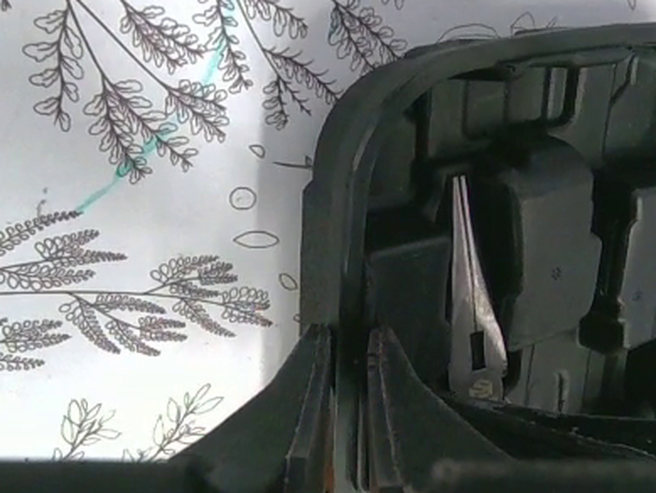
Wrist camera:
point column 361, row 191 depth estimate = 13.5 cm
point column 193, row 154 depth estimate = 14.7 cm
point column 459, row 134 depth estimate = 16.7 cm
